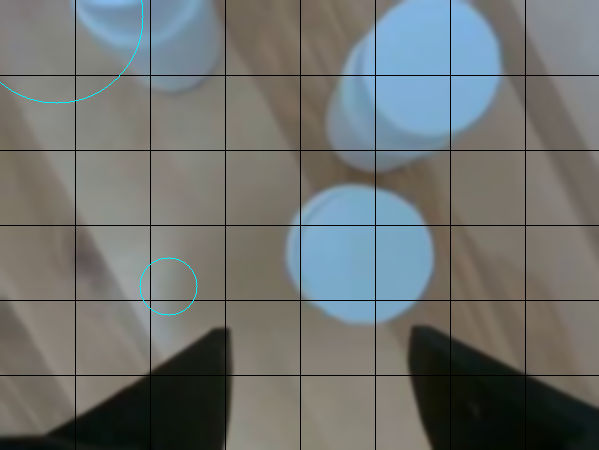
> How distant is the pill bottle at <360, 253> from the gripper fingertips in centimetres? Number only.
2.8
